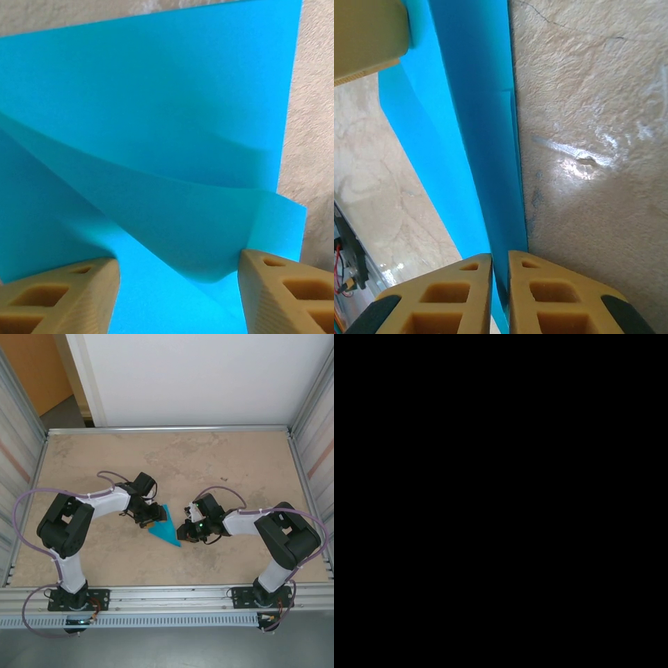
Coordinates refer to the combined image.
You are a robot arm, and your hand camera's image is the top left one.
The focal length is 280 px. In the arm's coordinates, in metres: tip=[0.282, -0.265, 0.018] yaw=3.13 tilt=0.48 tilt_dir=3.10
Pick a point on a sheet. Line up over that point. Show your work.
Sheet: at (137, 137)
Going straight down, the gripper lands at: (170, 259)
Offset right in the image ~ -0.009 m
Offset up in the image ~ 0.046 m
Image right, in the arm's axes = (cos(yaw), sin(yaw)) = (cos(3.13), sin(3.13)) = (-1.000, 0.012)
Image up, in the arm's axes = (-sin(yaw), cos(yaw)) = (-0.012, -1.000)
Move = offset right * image right + offset up * image up = -0.009 * (-1.000, 0.012) + 0.046 * (-0.012, -1.000) = (0.008, -0.046) m
New position = tip + move = (0.282, -0.265) + (0.008, -0.046) = (0.290, -0.311) m
Distance to move = sqrt(0.008**2 + (-0.046)**2) = 0.047 m
Lined up before moving (within 0.02 m)? 0.047 >= 0.02, so no
